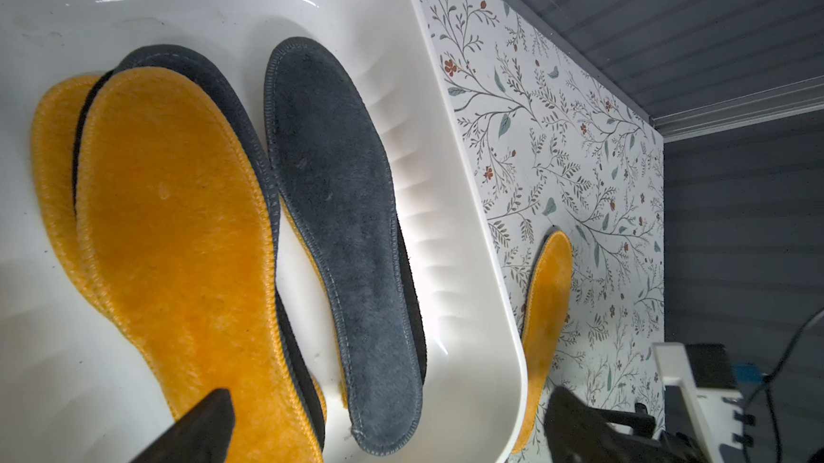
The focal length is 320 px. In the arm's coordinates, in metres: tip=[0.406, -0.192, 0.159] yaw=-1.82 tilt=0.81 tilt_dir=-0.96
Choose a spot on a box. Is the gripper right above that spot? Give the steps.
Box: pixel (475, 235)
Going straight down, the gripper lands at: (283, 336)
Error right in the picture: about 0.122 m
Error up in the picture: about 0.057 m
Picture right, in the arm's axes = (cos(yaw), sin(yaw)) = (cos(-1.82), sin(-1.82)) = (-0.247, -0.969)
Picture up, in the arm's axes = (-sin(yaw), cos(yaw)) = (0.969, -0.247)
Move = error right * picture right + error up * picture up = 0.122 * (-0.247, -0.969) + 0.057 * (0.969, -0.247) = (0.025, -0.132) m
Target = tip + move = (0.406, -0.192) + (0.025, -0.132) = (0.431, -0.324) m
Length of the move = sqrt(0.025^2 + (-0.132)^2) = 0.134 m
Lined up (within 0.02 m)? 0.134 >= 0.02, so no
